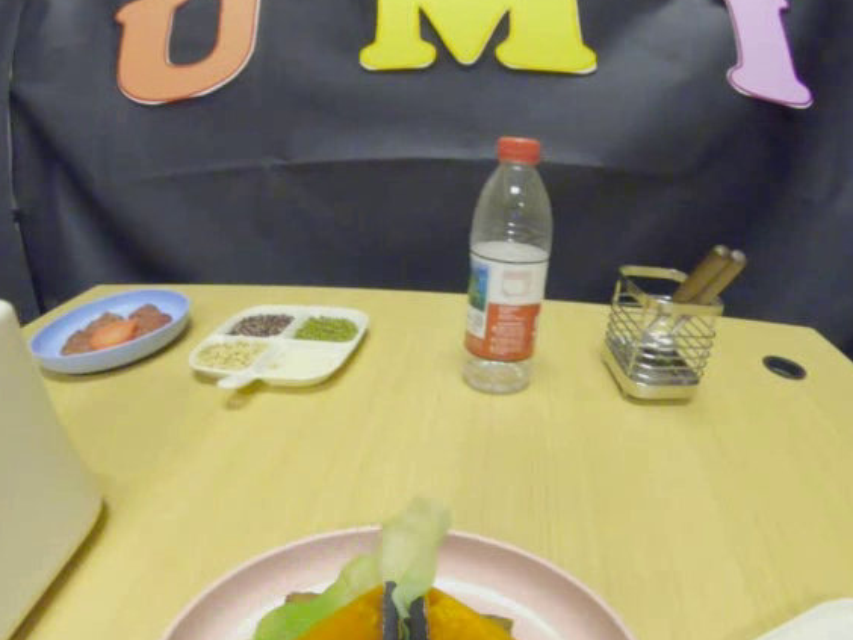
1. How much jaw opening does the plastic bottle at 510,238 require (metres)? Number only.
0.059
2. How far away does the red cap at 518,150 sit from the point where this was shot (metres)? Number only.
0.321
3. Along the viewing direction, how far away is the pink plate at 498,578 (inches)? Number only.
8.6
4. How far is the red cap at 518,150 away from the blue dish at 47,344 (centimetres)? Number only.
55.8
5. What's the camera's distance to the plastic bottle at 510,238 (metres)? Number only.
0.350
